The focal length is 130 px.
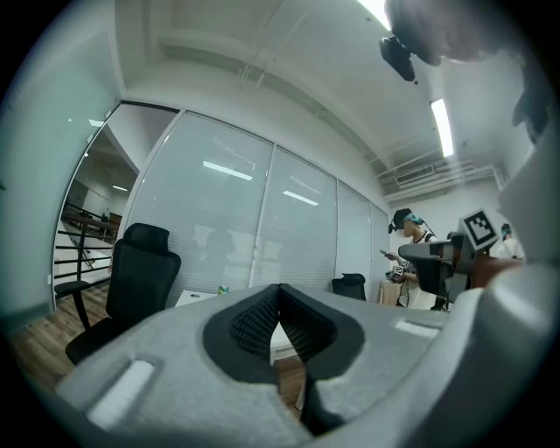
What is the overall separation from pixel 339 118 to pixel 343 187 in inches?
48.91

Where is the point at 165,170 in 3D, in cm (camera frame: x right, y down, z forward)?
(-93.2, -42.9, 83.0)

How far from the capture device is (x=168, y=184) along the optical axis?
2.747 ft

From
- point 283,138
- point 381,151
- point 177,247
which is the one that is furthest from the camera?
point 381,151

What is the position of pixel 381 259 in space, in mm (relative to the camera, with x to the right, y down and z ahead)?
(2171, 786, 2378)

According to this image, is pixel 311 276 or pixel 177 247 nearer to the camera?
pixel 177 247

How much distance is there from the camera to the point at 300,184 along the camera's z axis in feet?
4.91

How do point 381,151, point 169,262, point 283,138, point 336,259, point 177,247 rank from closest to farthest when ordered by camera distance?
point 169,262, point 177,247, point 283,138, point 336,259, point 381,151

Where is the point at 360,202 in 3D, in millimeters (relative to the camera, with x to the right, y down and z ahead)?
(1430, -368, 2160)

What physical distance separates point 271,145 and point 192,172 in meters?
0.90

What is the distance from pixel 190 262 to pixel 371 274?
8.954ft

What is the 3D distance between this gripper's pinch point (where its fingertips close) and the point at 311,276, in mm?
1415

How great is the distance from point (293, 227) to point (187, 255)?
0.99 m

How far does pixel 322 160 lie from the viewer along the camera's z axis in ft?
5.89

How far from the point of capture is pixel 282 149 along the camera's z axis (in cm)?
144.9

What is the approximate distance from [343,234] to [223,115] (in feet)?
6.89

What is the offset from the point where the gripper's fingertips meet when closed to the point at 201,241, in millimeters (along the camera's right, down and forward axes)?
(-615, 93, 814)

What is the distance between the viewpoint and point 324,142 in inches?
75.69

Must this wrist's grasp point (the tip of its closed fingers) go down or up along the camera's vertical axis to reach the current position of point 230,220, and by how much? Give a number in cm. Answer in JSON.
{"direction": "up", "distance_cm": 7.7}

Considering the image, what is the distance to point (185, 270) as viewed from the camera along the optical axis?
0.83 metres

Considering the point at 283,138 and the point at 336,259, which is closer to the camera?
the point at 283,138

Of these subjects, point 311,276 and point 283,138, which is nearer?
point 311,276

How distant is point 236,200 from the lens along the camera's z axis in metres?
1.11

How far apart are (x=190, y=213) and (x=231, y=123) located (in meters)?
1.03

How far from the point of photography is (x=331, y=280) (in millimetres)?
1516

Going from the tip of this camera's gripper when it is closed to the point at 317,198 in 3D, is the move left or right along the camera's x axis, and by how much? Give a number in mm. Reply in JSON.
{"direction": "right", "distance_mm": 446}

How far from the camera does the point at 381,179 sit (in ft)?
9.81
